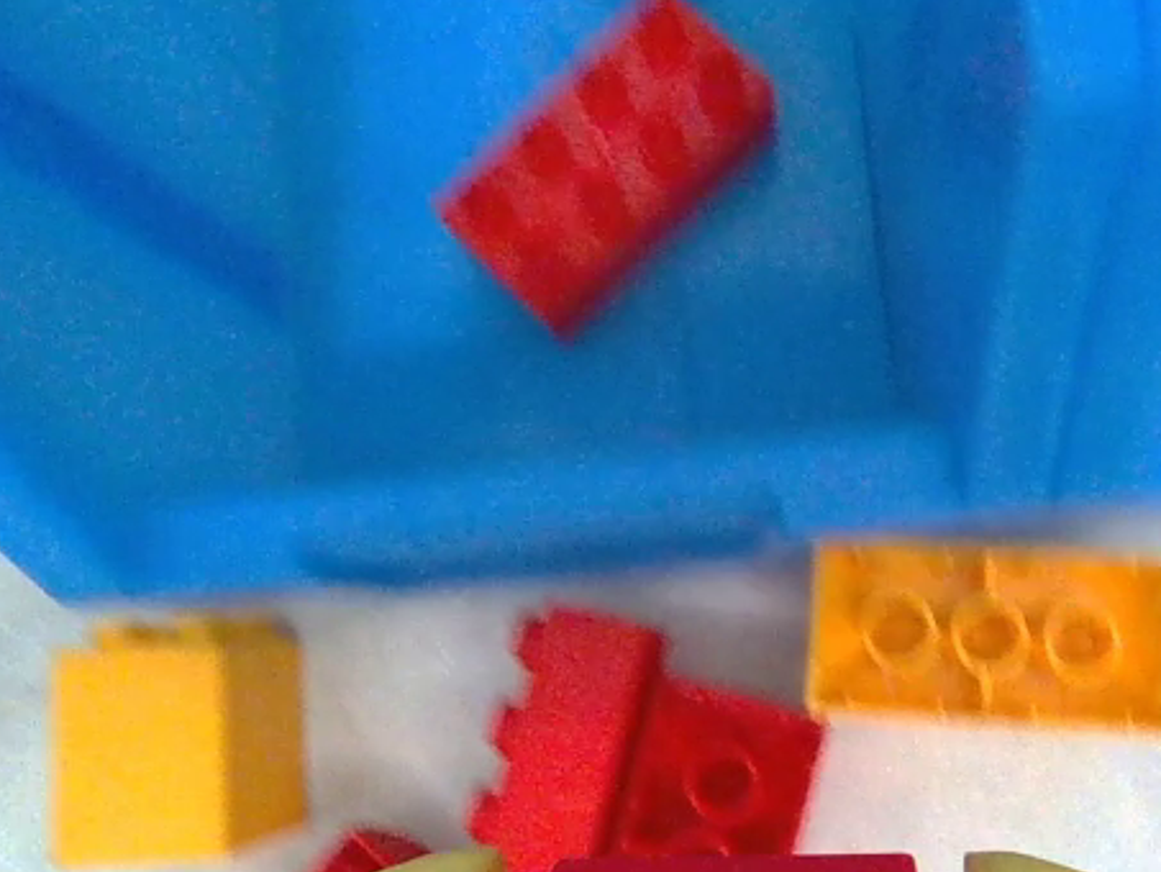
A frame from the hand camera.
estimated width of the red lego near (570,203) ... 3cm
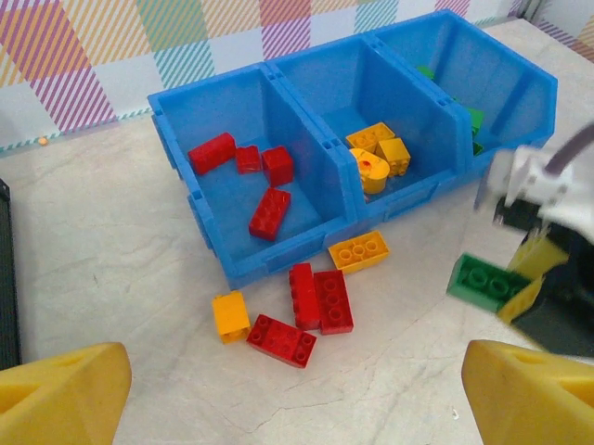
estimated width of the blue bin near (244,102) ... 15cm
